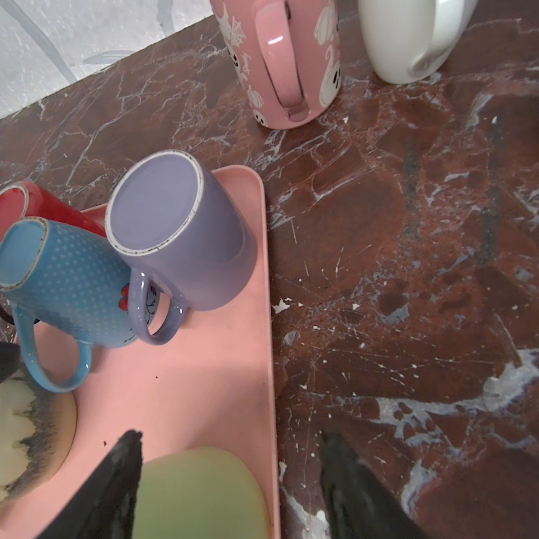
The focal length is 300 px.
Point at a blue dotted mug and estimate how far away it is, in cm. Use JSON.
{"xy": [59, 274], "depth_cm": 19.7}
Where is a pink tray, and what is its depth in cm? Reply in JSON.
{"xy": [191, 390], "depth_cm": 22.9}
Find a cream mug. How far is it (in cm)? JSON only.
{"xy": [0, 450], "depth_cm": 19.8}
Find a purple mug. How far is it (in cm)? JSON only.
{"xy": [179, 232], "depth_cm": 17.3}
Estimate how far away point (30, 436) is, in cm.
21.2
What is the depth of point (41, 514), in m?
0.24
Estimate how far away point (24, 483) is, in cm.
21.3
